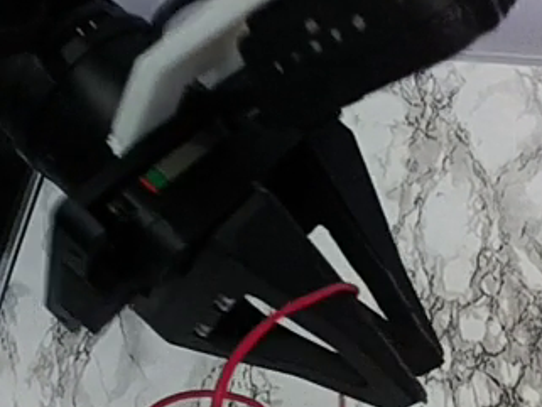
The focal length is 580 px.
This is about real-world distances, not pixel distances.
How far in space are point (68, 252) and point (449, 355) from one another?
1.103 feet

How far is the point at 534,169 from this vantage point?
49.5 cm

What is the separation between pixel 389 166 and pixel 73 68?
0.383 meters

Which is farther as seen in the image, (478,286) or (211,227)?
(478,286)

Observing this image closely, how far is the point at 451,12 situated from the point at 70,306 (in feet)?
0.408

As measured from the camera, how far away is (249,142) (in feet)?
0.489

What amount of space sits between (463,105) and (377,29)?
0.491m

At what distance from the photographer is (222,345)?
17.1cm

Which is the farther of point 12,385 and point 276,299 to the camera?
point 12,385

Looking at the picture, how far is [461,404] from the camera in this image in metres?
0.379

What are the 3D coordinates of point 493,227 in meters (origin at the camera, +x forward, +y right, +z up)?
(0.462, 0.185, -0.021)

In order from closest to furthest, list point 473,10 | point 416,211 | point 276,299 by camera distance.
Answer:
point 473,10, point 276,299, point 416,211

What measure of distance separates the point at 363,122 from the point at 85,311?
1.364 feet

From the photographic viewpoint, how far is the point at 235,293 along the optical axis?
0.147 m

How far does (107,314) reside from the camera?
15.5 cm

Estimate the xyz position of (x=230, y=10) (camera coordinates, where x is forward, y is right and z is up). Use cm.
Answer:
(10.3, -0.7, 3.5)

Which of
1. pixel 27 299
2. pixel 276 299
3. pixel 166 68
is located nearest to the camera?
pixel 166 68

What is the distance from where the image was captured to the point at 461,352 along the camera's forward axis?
1.320 feet

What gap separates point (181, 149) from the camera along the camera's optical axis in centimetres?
14.1

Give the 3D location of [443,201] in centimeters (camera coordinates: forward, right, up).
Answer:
(47.9, 14.5, 0.0)

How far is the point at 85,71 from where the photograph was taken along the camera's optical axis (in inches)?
6.00

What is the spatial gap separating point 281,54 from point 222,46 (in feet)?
0.055
